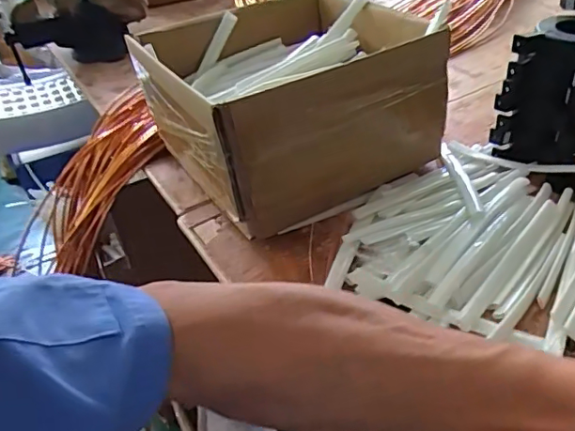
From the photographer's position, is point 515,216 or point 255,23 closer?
point 515,216

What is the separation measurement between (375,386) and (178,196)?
0.571 m

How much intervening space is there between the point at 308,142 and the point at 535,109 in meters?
0.328

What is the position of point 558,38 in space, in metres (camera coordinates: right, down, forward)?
(0.343, -0.225, 0.638)

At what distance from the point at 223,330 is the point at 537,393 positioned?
0.542 ft

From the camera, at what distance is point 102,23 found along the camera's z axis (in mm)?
1271

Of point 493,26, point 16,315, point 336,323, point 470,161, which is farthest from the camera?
point 493,26

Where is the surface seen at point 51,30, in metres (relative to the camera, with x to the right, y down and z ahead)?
(-0.517, -0.411, 1.272)

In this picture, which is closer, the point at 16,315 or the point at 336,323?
the point at 16,315

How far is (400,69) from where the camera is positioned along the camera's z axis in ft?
2.044

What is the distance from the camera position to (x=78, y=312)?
0.286m

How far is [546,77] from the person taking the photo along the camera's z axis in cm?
65.2

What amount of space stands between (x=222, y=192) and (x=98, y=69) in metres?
0.647

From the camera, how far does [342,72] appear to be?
23.00 inches

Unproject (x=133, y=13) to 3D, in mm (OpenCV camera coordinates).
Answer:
(-344, -461, 1283)

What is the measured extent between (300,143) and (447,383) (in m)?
0.370

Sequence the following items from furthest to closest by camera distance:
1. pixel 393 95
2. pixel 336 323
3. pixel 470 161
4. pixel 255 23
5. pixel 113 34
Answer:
pixel 113 34, pixel 255 23, pixel 470 161, pixel 393 95, pixel 336 323

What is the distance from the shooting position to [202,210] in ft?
2.461

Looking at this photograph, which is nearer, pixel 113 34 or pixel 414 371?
pixel 414 371

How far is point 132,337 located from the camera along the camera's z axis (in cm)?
28.0

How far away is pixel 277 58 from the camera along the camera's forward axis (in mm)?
834

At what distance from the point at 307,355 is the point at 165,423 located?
4.043 feet

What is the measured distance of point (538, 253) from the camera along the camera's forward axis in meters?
0.565
